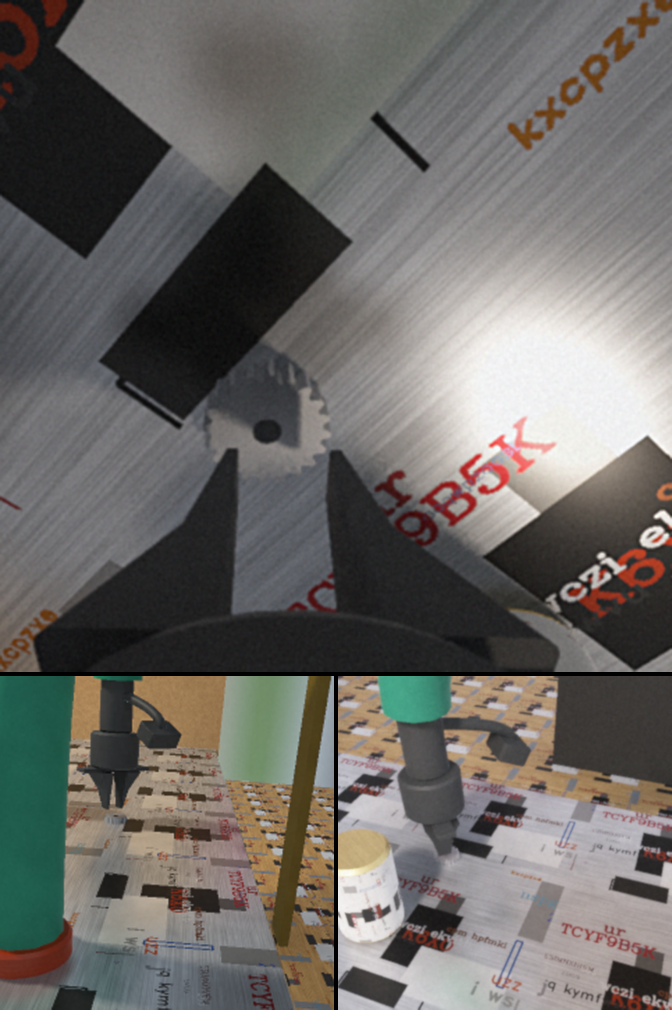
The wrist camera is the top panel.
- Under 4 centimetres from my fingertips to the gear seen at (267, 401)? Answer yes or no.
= Yes
